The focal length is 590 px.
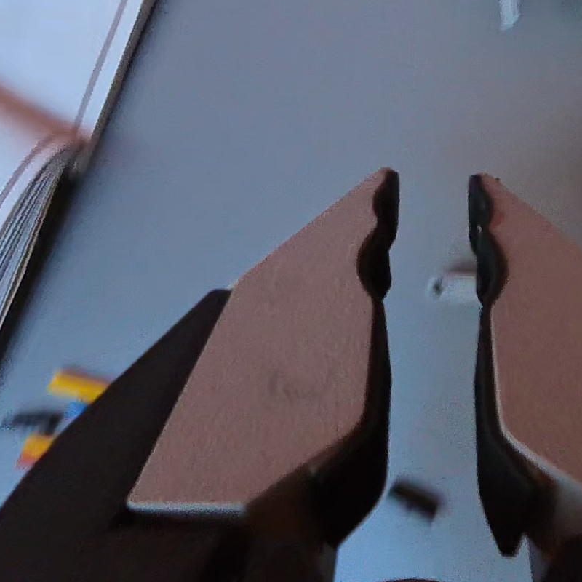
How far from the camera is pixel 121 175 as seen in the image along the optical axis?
217mm

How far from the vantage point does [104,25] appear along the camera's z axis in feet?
0.70

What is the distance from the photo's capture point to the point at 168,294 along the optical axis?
213 millimetres

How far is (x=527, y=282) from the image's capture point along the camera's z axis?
9.0 centimetres

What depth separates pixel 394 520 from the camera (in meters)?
0.19
